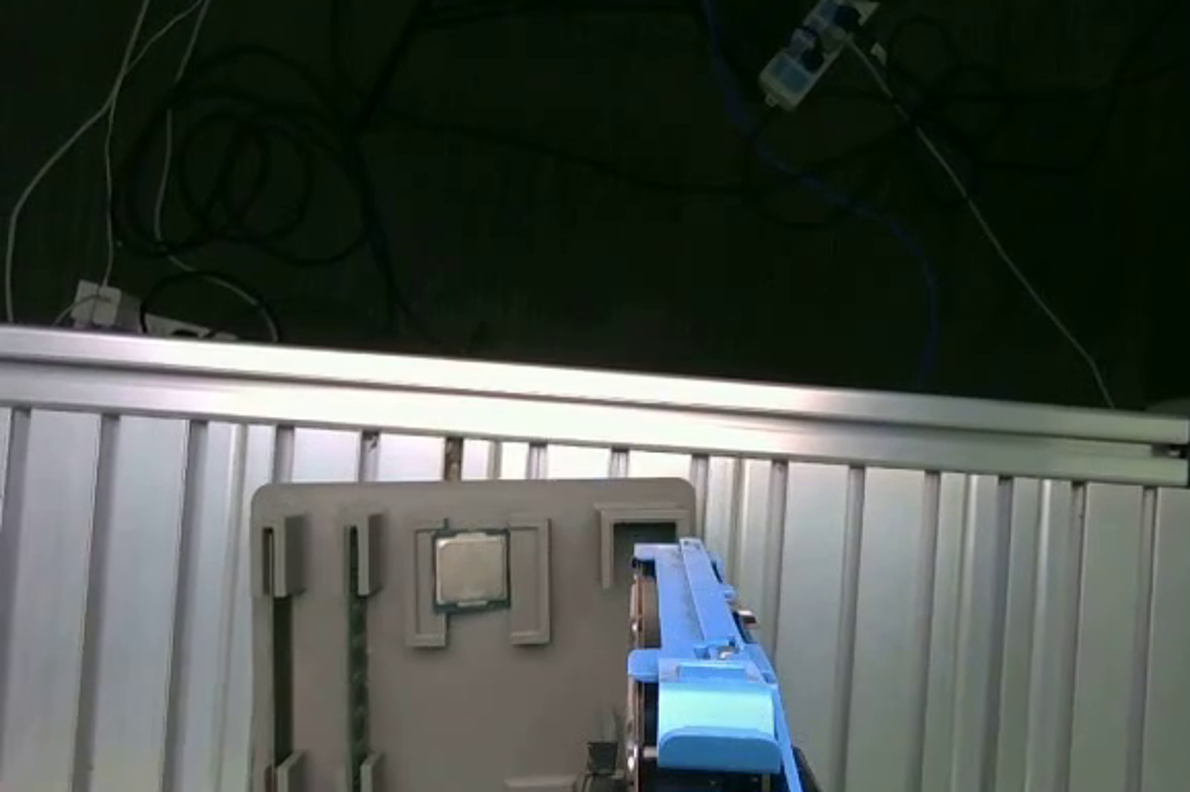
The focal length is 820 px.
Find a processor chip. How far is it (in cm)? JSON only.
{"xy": [470, 568], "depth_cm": 37.7}
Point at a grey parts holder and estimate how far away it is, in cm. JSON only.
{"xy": [373, 679], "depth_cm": 37.7}
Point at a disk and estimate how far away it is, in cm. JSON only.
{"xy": [684, 603], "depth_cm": 17.3}
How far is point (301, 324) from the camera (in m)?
1.207
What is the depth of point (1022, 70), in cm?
132.1
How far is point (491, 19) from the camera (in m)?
1.235
